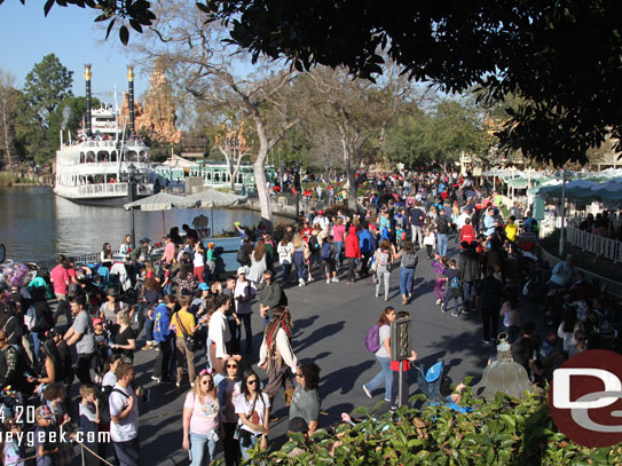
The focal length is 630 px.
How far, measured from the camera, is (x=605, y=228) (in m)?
16.3

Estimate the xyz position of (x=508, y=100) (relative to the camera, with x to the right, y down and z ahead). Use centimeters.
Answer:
(1112, -750, 3537)

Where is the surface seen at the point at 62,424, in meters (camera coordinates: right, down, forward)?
(-2.51, 1.93, 6.31)

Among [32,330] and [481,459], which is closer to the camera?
[481,459]

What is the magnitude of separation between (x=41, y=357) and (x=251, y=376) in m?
5.12

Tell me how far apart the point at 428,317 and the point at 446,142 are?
31423 millimetres

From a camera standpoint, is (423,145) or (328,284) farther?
(423,145)

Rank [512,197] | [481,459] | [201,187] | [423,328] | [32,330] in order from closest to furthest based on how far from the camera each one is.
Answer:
[481,459]
[32,330]
[423,328]
[512,197]
[201,187]

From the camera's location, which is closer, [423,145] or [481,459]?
[481,459]

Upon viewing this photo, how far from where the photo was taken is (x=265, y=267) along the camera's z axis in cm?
1358

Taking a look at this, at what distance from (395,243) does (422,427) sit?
15401 mm

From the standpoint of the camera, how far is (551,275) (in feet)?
43.7

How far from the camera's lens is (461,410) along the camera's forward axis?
4734 mm

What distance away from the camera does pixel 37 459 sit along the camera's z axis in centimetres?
599

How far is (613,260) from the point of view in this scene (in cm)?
1465

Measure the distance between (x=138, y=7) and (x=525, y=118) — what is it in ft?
14.8

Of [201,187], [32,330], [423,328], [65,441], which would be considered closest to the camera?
[65,441]

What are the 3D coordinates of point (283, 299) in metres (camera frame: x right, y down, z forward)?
(-0.46, 1.10, 10.37)

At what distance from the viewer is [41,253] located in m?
33.6

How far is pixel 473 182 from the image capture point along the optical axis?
48035mm

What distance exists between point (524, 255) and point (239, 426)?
10.9 metres

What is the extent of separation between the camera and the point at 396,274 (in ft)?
55.3

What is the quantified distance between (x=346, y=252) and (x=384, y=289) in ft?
4.62
